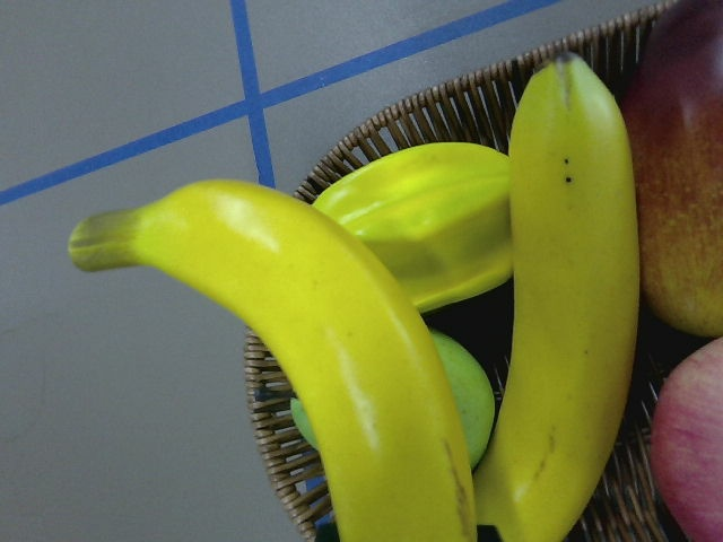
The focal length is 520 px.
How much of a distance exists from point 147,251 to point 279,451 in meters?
0.125

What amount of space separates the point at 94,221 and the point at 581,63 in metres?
0.153

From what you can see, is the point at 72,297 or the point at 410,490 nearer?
the point at 410,490

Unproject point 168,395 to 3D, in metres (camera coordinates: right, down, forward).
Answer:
(-0.111, 0.073, 0.299)

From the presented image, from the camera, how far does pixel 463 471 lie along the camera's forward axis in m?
0.115

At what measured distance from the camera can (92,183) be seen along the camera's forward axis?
13.29 inches

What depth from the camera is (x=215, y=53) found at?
1.060 ft

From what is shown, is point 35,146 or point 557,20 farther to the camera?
point 35,146

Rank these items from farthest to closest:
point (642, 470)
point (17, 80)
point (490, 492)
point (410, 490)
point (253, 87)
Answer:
point (17, 80) > point (253, 87) > point (642, 470) > point (490, 492) > point (410, 490)

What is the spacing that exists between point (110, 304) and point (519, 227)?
0.258 meters

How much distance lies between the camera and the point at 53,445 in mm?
317

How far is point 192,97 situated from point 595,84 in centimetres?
24.9

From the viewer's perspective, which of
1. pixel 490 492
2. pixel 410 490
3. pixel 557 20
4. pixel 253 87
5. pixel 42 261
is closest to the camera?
pixel 410 490

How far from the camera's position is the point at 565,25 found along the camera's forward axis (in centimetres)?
26.2

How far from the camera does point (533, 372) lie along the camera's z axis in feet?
0.565

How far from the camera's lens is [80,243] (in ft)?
0.517

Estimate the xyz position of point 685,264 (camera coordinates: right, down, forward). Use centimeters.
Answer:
(10.8, -0.1, 17.4)

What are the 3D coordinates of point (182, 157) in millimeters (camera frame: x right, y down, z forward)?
(-110, -68, 319)

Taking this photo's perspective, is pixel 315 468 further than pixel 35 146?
No

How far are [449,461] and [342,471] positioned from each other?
24 mm

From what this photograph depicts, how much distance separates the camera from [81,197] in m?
0.338

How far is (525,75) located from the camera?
0.726 ft
